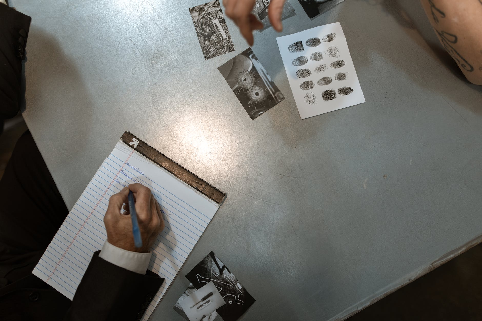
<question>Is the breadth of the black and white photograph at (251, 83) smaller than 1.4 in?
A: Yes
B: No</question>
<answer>B: No</answer>
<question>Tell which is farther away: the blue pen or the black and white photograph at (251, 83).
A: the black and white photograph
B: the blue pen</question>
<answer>A: the black and white photograph</answer>
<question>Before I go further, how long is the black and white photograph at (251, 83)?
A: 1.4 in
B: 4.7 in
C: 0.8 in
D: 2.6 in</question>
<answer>B: 4.7 in</answer>
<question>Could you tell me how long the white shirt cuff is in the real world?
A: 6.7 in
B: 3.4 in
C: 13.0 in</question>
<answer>B: 3.4 in</answer>
